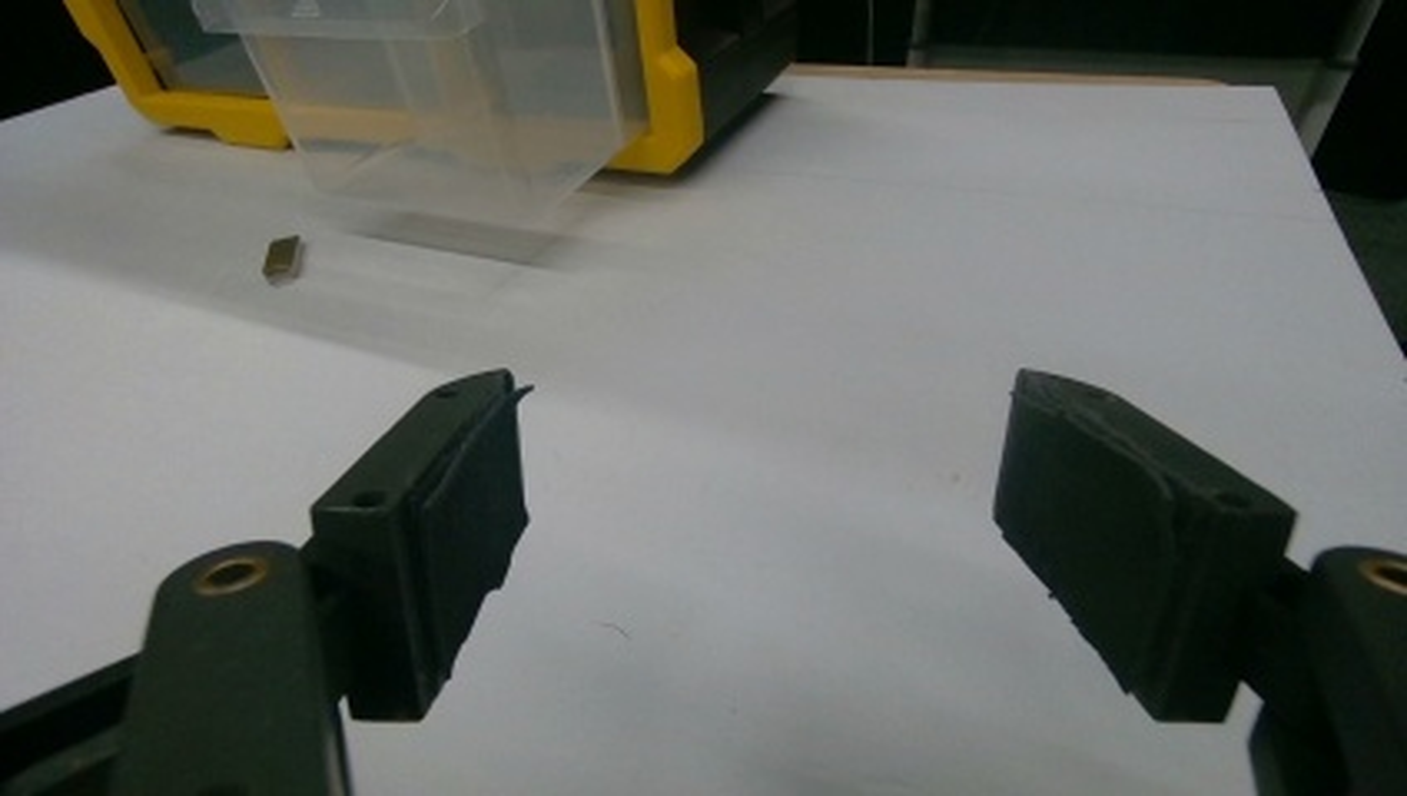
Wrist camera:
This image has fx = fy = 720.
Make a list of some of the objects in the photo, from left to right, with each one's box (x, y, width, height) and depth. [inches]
1. yellow black toolbox: [66, 0, 730, 176]; 12.1 in
2. clear plastic container: [192, 0, 452, 226]; 9.3 in
3. small metal piece: [262, 235, 40, 50]; 11.7 in

